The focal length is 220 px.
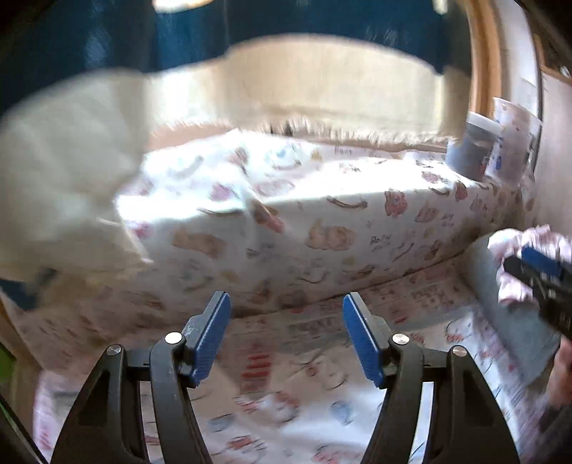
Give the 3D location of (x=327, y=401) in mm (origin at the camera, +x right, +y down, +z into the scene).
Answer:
(41, 159, 168)

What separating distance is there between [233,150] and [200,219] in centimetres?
9.1

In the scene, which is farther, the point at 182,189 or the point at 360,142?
the point at 360,142

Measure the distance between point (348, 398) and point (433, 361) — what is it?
15.6cm

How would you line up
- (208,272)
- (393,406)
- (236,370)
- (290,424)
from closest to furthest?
1. (393,406)
2. (290,424)
3. (236,370)
4. (208,272)

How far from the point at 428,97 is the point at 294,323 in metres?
0.28

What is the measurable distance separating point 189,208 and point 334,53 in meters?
0.18

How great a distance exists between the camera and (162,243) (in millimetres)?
200

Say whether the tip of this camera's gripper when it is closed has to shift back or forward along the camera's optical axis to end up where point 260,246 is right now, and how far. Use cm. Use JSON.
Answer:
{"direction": "forward", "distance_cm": 9.7}

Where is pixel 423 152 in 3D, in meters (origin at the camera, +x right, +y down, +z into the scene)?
(0.261, -0.162, 0.333)

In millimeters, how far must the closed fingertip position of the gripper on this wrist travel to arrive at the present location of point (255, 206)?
100

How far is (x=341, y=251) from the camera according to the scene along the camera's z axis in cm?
25.6

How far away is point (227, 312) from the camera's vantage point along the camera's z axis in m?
0.11

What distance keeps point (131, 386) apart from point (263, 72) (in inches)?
7.07

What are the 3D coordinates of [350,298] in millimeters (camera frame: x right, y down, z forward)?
(32, 30, 103)

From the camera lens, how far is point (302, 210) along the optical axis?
21.3cm

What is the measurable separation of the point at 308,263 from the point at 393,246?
124 millimetres

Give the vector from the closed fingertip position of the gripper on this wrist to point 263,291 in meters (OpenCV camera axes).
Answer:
(-0.027, 0.031, 0.137)

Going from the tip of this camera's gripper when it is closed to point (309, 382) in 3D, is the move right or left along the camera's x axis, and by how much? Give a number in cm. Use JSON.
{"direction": "right", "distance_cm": 2.4}

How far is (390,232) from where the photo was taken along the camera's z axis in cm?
26.2

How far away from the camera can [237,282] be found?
25.1 centimetres

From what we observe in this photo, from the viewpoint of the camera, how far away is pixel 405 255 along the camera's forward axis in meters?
0.29

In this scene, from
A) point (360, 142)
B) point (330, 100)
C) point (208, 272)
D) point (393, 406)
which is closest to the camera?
point (393, 406)

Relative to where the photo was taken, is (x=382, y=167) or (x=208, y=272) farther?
(x=382, y=167)

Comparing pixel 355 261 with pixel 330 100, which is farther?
pixel 355 261

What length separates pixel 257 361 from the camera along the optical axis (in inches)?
8.24

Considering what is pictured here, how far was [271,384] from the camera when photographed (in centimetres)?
18.7
